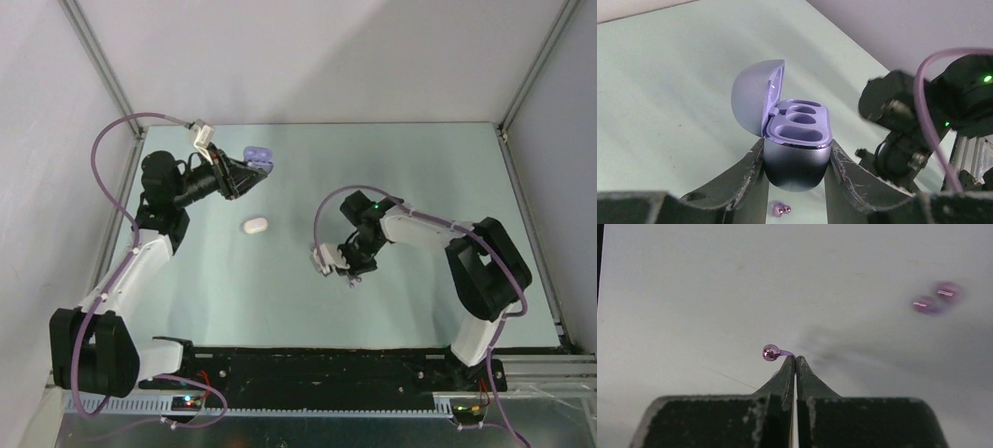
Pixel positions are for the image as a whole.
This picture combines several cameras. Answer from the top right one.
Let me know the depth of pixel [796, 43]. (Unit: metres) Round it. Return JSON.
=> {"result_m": 0.70}
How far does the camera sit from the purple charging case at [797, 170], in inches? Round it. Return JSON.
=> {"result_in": 4}
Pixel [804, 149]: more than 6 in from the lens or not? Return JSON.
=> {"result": false}
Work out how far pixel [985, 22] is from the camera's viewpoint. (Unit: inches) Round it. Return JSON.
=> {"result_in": 26}
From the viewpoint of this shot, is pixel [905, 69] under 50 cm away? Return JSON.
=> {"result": false}
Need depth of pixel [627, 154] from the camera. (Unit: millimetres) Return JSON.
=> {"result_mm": 386}
